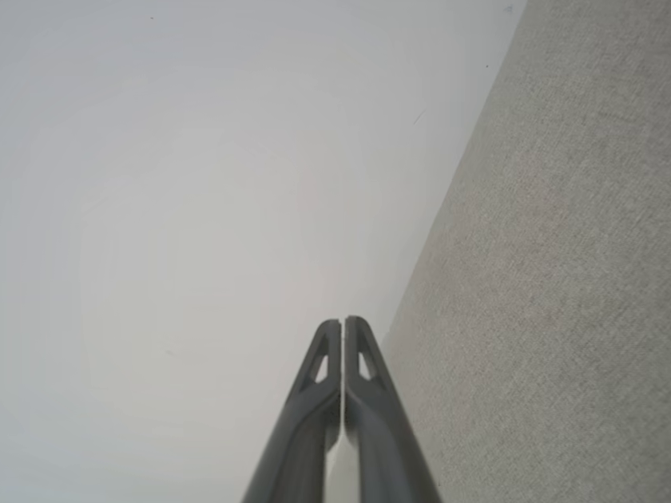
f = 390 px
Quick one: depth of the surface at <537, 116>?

0.269 m

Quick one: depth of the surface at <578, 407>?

0.184 m

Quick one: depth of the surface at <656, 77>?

0.176 m

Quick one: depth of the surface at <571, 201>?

0.215 m

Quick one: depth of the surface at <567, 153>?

0.228 m

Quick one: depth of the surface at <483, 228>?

0.312 m

